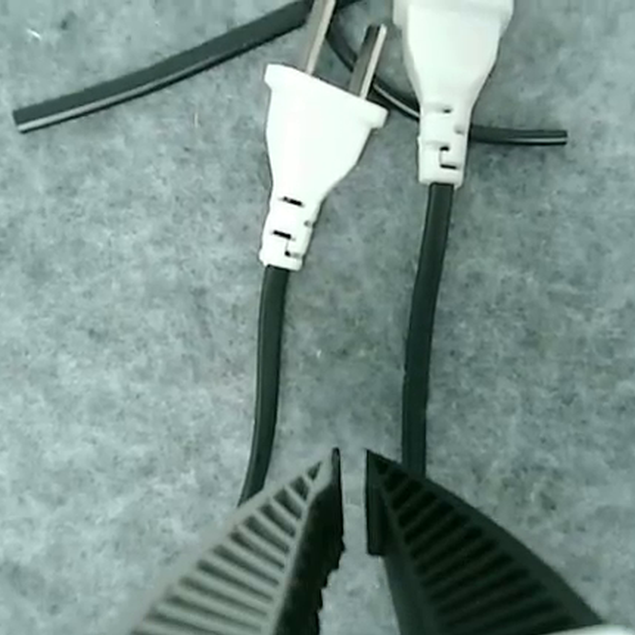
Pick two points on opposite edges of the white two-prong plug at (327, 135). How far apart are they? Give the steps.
True size ≈ 1.7 cm
Edge pixels: (266, 134), (367, 137)
Apparent size = √((367 − 266)² + (137 − 134)²) = 101 px
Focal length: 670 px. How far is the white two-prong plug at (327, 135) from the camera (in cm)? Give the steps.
Distance from the camera = focal length × true size / apparent size = 670 × 1.7 / 101 = 11.3 cm
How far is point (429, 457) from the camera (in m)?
0.128
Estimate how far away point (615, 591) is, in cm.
13.2
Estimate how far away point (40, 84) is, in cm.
12.1
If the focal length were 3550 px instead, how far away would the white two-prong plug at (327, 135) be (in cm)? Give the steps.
Distance from the camera = focal length × true size / apparent size = 3550 × 1.7 / 101 = 59.8 cm
